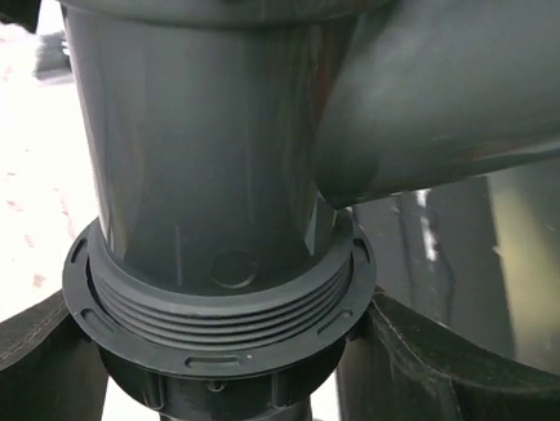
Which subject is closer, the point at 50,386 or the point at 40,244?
the point at 50,386

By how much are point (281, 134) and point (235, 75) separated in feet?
0.038

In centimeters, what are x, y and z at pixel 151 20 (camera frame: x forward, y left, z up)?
(6.2, 1.6, 2.4)

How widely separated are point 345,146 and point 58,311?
0.227 feet

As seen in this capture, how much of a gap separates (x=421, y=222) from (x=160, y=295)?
16.39 inches

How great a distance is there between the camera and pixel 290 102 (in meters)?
0.071

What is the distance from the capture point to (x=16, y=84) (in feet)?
1.774

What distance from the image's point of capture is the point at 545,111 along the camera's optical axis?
7.5cm

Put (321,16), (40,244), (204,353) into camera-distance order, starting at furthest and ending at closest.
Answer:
(40,244) → (204,353) → (321,16)

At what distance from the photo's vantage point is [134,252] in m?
0.089

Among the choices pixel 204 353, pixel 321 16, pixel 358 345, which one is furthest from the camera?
pixel 358 345

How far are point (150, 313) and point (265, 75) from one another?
0.047m

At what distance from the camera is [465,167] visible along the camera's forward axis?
0.266ft

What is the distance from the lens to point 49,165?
523 millimetres

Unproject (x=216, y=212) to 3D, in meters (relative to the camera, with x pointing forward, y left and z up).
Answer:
(0.079, 0.010, 0.000)

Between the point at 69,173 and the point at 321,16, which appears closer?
the point at 321,16

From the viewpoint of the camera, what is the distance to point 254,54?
6.5 centimetres

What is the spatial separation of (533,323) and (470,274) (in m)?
0.067

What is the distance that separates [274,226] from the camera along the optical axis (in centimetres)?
8.3

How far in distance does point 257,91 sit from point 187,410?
64 millimetres

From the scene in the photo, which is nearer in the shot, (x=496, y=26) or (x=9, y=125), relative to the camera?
(x=496, y=26)

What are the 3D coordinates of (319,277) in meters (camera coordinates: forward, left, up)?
(0.094, -0.007, -0.012)

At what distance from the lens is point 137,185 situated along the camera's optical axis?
79mm
